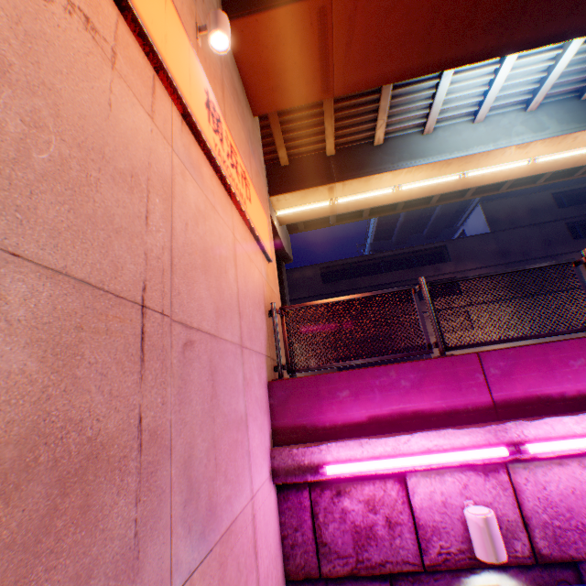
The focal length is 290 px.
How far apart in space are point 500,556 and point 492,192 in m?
16.8

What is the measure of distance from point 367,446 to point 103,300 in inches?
137

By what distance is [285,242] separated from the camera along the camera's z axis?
45.2ft

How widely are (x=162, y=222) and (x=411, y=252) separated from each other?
26903mm

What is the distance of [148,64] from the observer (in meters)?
2.32

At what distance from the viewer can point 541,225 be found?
81.9ft

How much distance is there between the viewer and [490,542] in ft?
9.91

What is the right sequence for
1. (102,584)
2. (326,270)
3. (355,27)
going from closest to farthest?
1. (102,584)
2. (355,27)
3. (326,270)

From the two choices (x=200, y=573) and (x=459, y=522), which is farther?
(x=459, y=522)

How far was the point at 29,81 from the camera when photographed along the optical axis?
1223mm

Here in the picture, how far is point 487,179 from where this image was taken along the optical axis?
11633 millimetres

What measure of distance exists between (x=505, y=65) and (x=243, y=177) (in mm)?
9335

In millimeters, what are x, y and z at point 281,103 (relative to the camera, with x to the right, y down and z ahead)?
(-290, -4818, 7430)

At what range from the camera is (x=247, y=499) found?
2799 millimetres

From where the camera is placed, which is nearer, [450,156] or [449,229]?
[450,156]

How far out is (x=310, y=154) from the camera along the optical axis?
11141 millimetres

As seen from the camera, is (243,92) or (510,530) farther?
(243,92)

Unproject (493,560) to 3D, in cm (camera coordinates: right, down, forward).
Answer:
(204, 272, 298)

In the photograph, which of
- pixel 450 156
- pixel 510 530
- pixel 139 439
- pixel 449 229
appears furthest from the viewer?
pixel 449 229

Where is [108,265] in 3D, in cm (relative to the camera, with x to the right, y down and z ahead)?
(-94, -14, 150)

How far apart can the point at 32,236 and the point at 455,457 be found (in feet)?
13.9

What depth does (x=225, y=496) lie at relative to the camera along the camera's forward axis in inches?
92.6

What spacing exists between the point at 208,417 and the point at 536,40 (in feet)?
33.8
